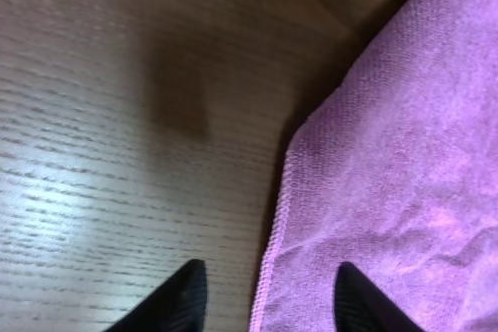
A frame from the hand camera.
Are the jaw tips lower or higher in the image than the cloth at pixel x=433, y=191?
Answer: lower
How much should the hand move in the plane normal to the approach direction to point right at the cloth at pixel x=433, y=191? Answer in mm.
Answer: right: 92 mm; down: 22 mm
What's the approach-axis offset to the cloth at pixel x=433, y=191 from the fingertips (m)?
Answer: 0.084 m
